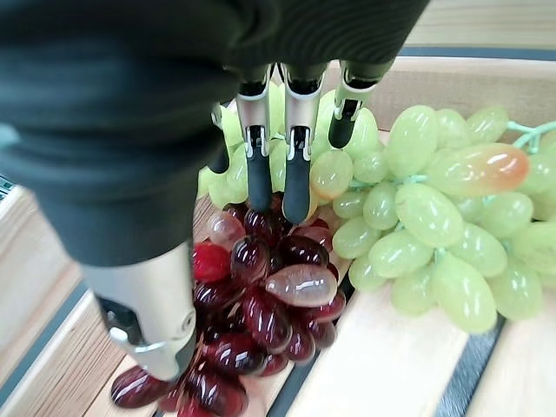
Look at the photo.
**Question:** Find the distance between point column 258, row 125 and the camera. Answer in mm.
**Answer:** 135mm

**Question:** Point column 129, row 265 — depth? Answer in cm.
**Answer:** 6cm

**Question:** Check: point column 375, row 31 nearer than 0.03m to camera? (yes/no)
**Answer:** No

